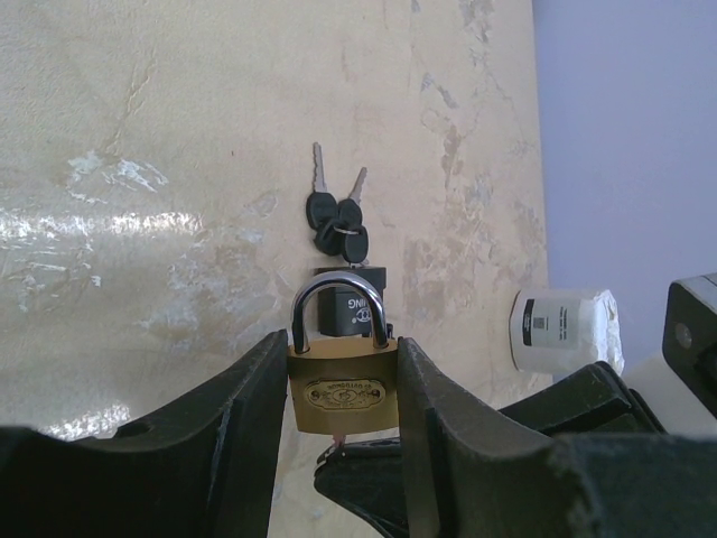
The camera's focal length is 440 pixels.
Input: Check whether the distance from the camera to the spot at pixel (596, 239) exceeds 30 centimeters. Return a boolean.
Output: true
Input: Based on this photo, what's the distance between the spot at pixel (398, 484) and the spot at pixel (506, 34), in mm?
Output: I get 609 millimeters.
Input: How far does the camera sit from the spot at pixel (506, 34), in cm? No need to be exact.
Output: The camera is 59 centimeters from the spot at pixel (506, 34).
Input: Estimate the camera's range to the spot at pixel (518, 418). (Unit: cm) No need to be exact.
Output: Somewhere near 18 centimeters.
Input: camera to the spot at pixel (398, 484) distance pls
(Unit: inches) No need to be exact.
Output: About 7 inches.
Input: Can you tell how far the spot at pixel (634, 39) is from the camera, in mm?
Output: I'd say 634 millimeters.
